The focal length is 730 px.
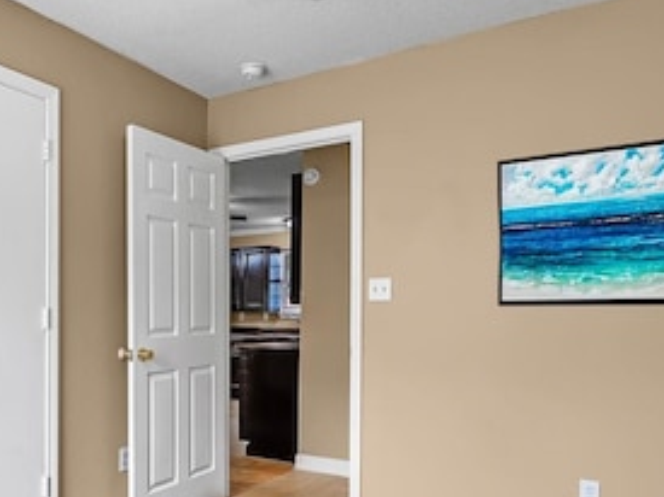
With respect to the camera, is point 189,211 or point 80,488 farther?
point 189,211

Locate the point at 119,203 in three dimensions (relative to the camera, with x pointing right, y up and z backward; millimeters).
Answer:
(-1090, 228, -3612)

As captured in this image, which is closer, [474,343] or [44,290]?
[44,290]

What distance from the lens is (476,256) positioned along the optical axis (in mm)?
3683

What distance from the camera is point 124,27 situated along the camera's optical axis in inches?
131

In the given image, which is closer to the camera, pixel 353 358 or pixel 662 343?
pixel 662 343

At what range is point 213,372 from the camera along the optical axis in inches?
165

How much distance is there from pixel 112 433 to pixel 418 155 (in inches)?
81.4

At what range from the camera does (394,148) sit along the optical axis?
153 inches

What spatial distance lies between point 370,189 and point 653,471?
1733 millimetres

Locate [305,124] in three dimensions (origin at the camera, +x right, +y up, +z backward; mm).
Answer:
(-170, 697, -4158)

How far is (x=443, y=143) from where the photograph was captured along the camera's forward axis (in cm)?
379

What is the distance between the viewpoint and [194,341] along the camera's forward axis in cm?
397

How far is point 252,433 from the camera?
5.76 m

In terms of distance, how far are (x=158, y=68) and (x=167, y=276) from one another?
1.15 m

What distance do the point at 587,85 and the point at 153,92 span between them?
83.4 inches

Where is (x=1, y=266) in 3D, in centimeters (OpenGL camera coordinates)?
(-138, -8, -286)

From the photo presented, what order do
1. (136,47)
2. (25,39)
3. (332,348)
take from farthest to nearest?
(332,348)
(136,47)
(25,39)

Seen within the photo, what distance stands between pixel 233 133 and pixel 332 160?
1.21m

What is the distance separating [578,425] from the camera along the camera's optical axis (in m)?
3.44

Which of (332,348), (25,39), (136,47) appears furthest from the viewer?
(332,348)

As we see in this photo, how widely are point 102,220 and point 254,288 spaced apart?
5.13 m

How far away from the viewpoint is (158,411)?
11.9 feet
